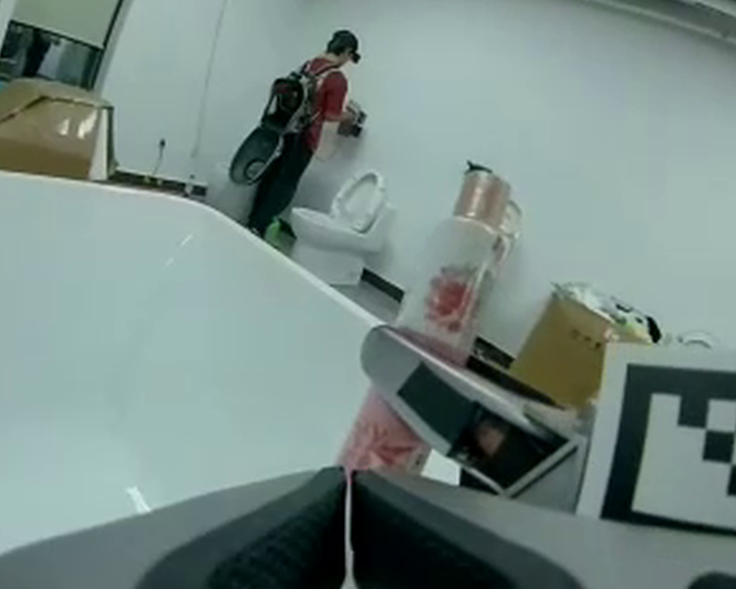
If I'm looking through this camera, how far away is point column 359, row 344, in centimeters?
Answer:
I'd say 56.8 centimeters.
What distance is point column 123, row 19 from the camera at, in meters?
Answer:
Around 2.101 meters.
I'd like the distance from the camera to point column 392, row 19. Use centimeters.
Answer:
274.4 centimeters, roughly.
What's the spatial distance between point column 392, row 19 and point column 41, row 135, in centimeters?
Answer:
That's roughly 275.4 centimeters.
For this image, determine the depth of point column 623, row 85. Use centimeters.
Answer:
Looks like 201.2 centimeters.
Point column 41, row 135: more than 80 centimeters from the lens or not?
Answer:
yes
